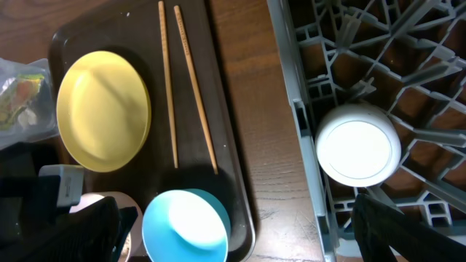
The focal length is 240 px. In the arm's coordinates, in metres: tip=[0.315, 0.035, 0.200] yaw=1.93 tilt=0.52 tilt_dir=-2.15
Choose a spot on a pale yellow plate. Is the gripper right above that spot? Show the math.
Pale yellow plate: at (103, 102)
Where the gripper would land: (286, 156)
Error right in the picture ≈ -0.286 m
Error up in the picture ≈ 0.073 m
Picture right, in the arm's axes = (cos(yaw), sin(yaw)) = (cos(1.93), sin(1.93)) = (-0.352, 0.936)
Picture up, in the arm's axes = (-sin(yaw), cos(yaw)) = (-0.936, -0.352)
Move = error right × picture right + error up × picture up = -0.286 × (-0.352, 0.936) + 0.073 × (-0.936, -0.352) = (0.032, -0.293) m
Goal = tip + move = (0.315, 0.035) + (0.032, -0.293) = (0.347, -0.258) m
Distance to move = √(0.032² + (-0.293)²) = 0.295 m
Lined up (within 0.02 m)? 0.295 ≥ 0.02, so no
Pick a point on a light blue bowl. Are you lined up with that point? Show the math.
Light blue bowl: at (170, 244)
Where the gripper would land: (286, 156)
Error right in the picture ≈ -0.159 m
Error up in the picture ≈ -0.133 m
Picture right, in the arm's axes = (cos(yaw), sin(yaw)) = (cos(1.93), sin(1.93)) = (-0.352, 0.936)
Picture up, in the arm's axes = (-sin(yaw), cos(yaw)) = (-0.936, -0.352)
Move = error right × picture right + error up × picture up = -0.159 × (-0.352, 0.936) + (-0.133) × (-0.936, -0.352) = (0.180, -0.102) m
Goal = tip + move = (0.315, 0.035) + (0.180, -0.102) = (0.495, -0.067) m
Distance to move = √(0.180² + (-0.102)²) = 0.207 m
Lined up (within 0.02 m)? 0.207 ≥ 0.02, so no
